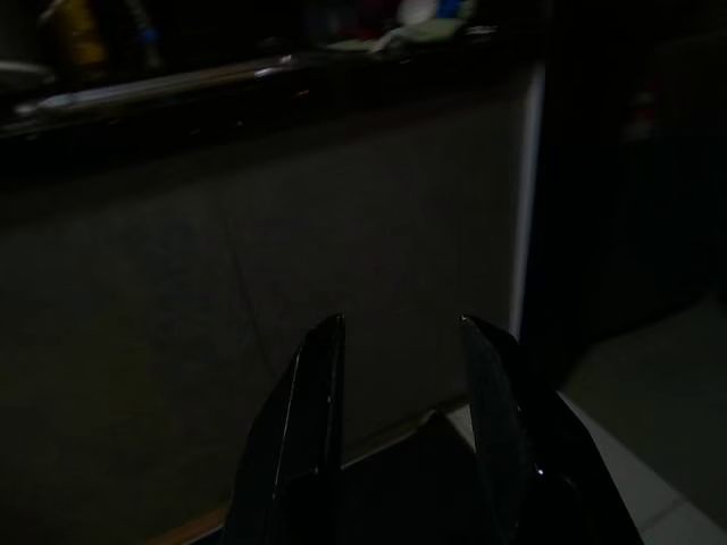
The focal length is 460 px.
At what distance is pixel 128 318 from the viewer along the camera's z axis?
0.639 m

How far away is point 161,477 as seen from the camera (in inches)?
31.24

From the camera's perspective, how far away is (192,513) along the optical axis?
2.838ft

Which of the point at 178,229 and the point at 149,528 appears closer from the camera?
the point at 178,229

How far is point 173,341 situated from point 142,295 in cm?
8.8

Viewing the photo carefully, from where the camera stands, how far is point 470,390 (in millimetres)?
100

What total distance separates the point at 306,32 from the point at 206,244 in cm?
61.4

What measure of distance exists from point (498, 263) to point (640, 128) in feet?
1.264

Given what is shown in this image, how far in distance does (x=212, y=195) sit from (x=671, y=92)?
0.873m

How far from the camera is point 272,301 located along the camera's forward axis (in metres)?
0.712

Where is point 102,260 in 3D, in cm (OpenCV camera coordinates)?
(-33.6, -0.9, 59.3)

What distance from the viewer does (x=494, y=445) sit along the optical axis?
8.4 cm

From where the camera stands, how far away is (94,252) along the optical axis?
0.585 m

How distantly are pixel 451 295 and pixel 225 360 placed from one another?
0.418 metres

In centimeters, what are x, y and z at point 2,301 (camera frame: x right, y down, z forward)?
(-45.1, 4.3, 57.4)

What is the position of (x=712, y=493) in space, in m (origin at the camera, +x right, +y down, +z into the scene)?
(0.644, 0.414, 0.837)

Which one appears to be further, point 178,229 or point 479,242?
point 479,242

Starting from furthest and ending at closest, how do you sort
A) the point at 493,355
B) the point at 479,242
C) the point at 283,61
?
the point at 479,242, the point at 283,61, the point at 493,355

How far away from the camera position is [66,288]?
23.31 inches

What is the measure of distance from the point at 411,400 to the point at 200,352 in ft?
1.473

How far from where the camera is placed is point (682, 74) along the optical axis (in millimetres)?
866

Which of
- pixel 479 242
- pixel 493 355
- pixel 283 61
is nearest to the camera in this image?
pixel 493 355

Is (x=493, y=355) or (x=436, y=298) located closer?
(x=493, y=355)
